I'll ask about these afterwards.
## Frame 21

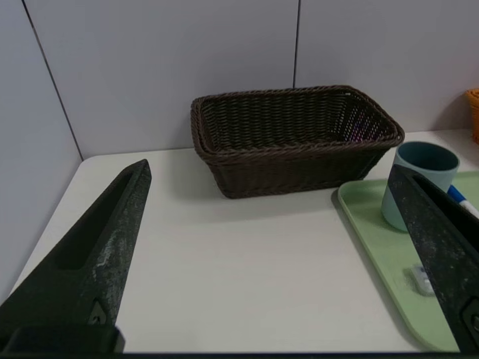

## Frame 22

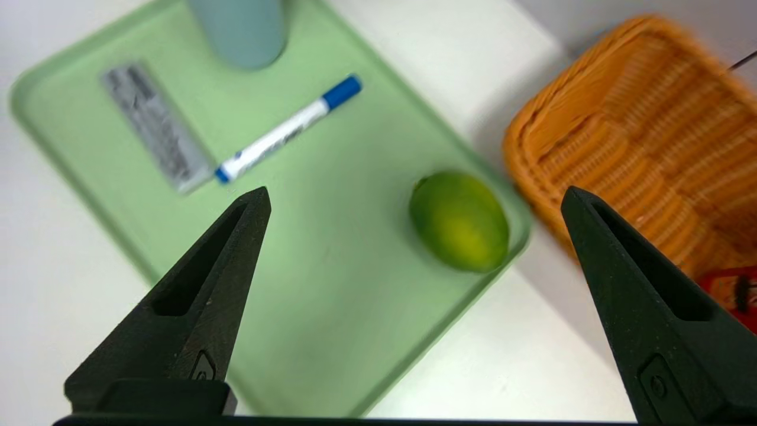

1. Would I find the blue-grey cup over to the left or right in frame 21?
Right.
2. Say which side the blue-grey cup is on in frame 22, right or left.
Left.
